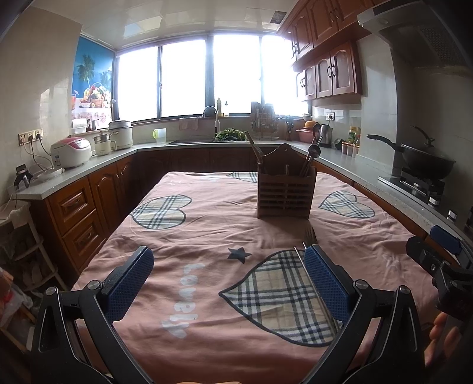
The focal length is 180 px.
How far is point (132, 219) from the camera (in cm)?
44.2
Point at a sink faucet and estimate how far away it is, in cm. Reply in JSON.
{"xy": [217, 122], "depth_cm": 187.2}
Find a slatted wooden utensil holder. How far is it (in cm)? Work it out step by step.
Position in the image: (283, 195)
Endpoints: (286, 216), (288, 144)
Span in pixels = √((288 − 286)² + (216 − 144)²) = 72 px
Physical span ≈ 18.9 cm
Depth = focal length × physical span / span in pixels = 180 × 18.9 / 72 = 47.2 cm
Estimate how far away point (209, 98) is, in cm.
206.0
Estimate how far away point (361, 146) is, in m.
0.947
